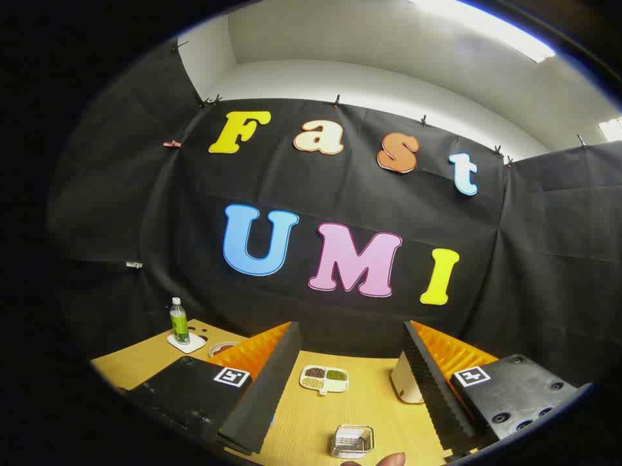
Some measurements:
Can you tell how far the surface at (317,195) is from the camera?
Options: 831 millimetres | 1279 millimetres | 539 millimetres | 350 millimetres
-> 831 millimetres
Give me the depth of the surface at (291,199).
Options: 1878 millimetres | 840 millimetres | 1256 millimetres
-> 840 millimetres
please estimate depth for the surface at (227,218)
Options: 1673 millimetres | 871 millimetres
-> 871 millimetres
